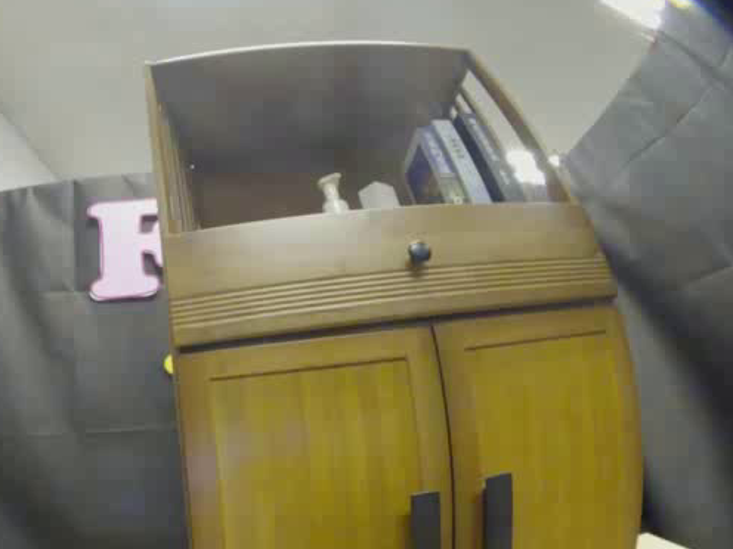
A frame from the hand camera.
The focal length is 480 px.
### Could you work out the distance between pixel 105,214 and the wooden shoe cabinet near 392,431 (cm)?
About 96.7 centimeters apart.

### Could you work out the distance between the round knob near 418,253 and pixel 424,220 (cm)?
About 5.9 centimeters apart.

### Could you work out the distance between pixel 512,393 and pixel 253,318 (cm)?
About 29.2 centimeters apart.

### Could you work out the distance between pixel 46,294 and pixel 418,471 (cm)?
About 97.1 centimeters apart.

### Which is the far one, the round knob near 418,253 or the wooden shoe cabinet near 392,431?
That's the round knob.

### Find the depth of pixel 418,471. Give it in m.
I'd say 0.437 meters.

